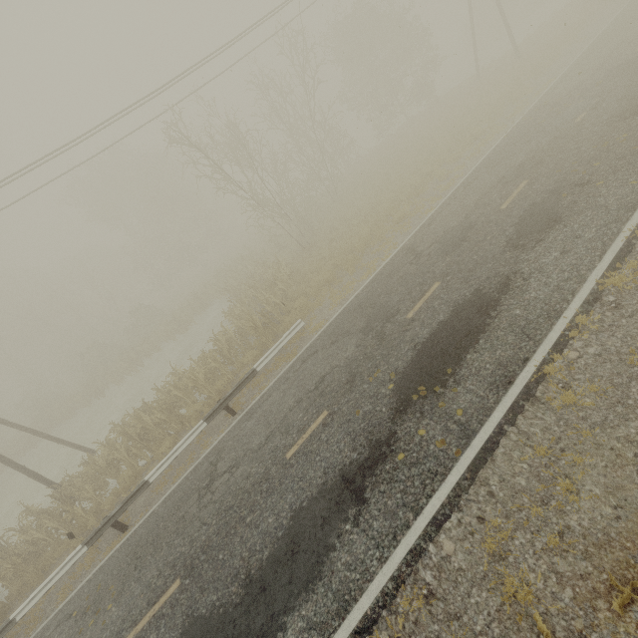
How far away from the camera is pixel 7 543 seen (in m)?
13.8

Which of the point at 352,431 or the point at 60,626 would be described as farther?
the point at 60,626

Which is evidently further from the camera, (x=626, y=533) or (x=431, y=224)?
(x=431, y=224)

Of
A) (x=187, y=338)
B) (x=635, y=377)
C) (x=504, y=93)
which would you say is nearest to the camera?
(x=635, y=377)

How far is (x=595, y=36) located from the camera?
17.6 metres

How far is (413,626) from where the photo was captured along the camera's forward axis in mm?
4562

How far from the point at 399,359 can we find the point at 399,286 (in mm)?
3442

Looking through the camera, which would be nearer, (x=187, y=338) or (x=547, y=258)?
(x=547, y=258)

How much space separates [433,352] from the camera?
7.77 m

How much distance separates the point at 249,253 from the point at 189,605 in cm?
2691

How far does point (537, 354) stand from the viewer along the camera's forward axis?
622 centimetres

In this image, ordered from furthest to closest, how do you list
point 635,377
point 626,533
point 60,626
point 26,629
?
point 26,629, point 60,626, point 635,377, point 626,533

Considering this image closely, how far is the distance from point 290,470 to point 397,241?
34.5 ft

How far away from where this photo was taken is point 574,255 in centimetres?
738

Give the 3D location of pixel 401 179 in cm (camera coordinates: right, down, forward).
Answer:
(521, -881, 2020)

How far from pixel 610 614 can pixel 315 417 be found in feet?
20.0

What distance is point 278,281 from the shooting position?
16641 mm

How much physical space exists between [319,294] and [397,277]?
4.60 meters

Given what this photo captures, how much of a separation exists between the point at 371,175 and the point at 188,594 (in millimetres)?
26688

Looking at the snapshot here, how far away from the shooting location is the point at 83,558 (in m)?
11.1

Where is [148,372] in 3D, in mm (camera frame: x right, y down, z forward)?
(-13909, 4339, 25953)

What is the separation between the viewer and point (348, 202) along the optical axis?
25250 millimetres
